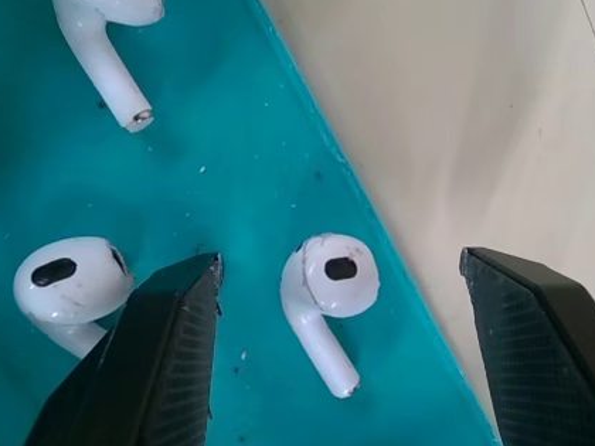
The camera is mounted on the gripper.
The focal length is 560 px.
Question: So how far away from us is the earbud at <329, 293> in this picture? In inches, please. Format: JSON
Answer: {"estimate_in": 4.4}

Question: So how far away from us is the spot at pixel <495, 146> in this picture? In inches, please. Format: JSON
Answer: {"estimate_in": 5.6}

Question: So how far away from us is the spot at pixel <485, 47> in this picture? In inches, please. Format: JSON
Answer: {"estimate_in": 5.5}

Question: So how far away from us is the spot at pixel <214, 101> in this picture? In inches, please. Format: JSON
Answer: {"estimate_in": 5.0}

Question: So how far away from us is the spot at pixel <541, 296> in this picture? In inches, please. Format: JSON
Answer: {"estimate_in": 2.9}

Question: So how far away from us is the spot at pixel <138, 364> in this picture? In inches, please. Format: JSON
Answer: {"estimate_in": 2.6}

